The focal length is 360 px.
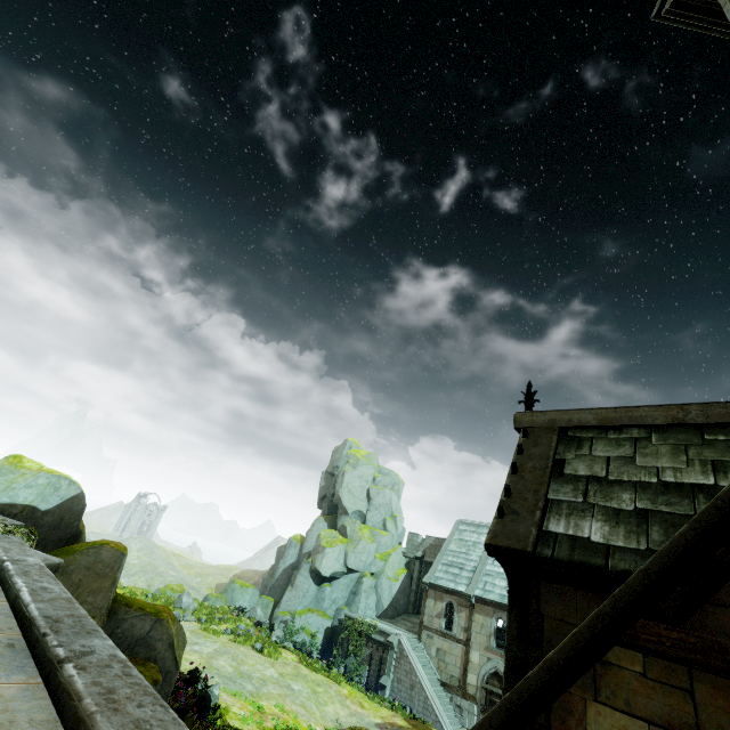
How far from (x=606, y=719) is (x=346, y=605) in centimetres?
3412

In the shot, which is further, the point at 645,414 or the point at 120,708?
the point at 645,414

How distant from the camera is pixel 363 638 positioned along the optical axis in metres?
28.5

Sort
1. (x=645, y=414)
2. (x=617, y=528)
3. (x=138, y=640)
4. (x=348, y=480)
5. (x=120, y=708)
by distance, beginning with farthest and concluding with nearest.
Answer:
(x=348, y=480)
(x=138, y=640)
(x=645, y=414)
(x=617, y=528)
(x=120, y=708)

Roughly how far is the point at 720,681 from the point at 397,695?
93.9 feet

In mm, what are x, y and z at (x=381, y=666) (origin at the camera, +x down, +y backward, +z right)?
(22007, -26625, 1206)

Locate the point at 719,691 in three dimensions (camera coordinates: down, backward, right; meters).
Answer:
(3.32, -3.71, 3.60)

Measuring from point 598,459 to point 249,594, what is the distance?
3571 centimetres

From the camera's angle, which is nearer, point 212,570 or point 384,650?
point 384,650

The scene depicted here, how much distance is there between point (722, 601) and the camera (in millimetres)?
4004

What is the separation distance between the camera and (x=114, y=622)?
11469 mm

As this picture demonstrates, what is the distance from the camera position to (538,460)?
7223 millimetres

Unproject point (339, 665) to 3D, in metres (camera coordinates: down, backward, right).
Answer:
(23.53, -28.58, -2.01)

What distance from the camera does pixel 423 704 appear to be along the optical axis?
2367cm

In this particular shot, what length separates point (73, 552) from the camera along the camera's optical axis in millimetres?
11383

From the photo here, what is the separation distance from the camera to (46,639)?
3.64 metres

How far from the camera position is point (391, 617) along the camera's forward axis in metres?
32.0

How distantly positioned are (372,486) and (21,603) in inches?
1502

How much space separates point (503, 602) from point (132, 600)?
2371cm

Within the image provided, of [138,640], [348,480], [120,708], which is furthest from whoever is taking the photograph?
[348,480]

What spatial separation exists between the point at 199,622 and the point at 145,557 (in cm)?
4907

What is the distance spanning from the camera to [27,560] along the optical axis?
6469 mm

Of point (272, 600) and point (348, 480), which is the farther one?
point (348, 480)
